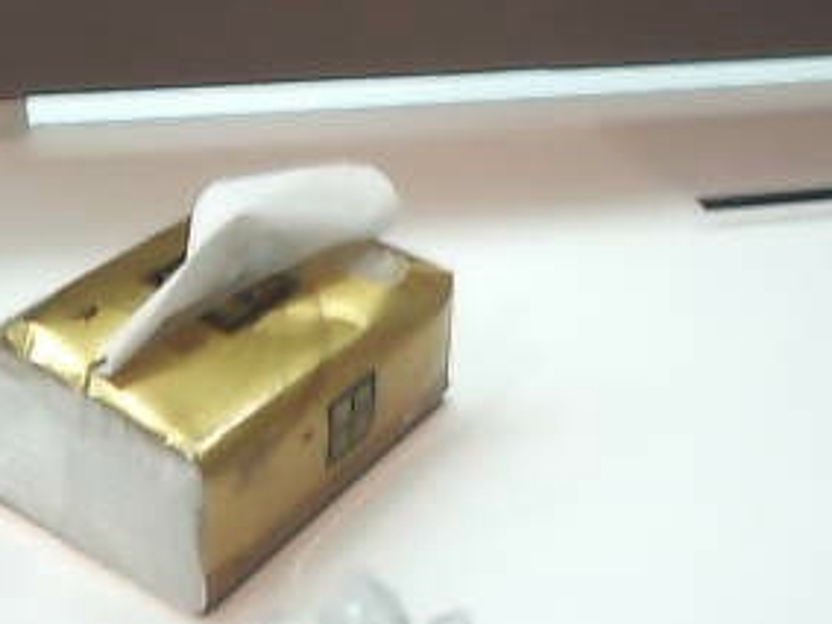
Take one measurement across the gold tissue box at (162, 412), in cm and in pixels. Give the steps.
Physical size: about 13.4 cm
Opposite edges: (40, 522), (352, 243)
Size in the image = sqrt((352 - 40)^2 + (522 - 243)^2) = 419 px
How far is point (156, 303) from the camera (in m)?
0.389
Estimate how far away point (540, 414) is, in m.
0.486
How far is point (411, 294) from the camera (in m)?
0.446
